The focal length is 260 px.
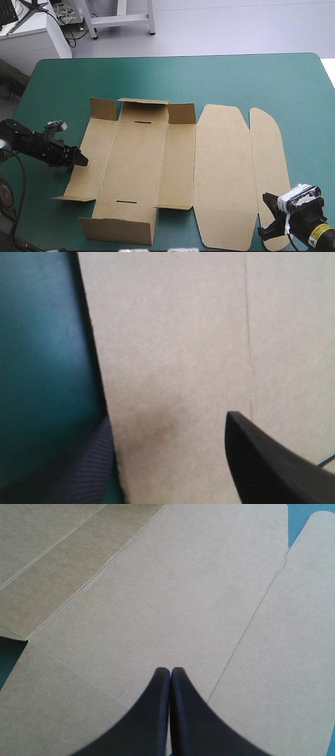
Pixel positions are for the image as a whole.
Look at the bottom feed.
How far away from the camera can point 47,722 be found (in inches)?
9.02

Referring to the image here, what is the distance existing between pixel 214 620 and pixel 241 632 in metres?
0.030

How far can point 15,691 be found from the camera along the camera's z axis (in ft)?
0.805

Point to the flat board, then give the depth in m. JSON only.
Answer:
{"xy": [173, 593], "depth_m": 0.303}

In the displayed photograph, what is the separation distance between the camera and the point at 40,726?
0.227 meters

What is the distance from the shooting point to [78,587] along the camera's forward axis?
1.029 ft

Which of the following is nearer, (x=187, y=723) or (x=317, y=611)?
(x=187, y=723)

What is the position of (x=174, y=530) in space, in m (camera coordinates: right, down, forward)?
(0.011, -0.123, 0.366)

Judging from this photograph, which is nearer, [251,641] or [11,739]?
[11,739]

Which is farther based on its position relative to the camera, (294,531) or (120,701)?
(294,531)

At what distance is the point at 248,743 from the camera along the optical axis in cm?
6.6

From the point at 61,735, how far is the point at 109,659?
0.254ft

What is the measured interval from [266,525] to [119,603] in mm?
233

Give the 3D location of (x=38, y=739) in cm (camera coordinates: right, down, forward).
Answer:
(-11.0, 10.3, 22.2)

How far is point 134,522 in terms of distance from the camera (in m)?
0.377

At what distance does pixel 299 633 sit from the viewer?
0.884 ft

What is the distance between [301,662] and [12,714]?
0.272 m

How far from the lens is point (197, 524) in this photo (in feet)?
1.211
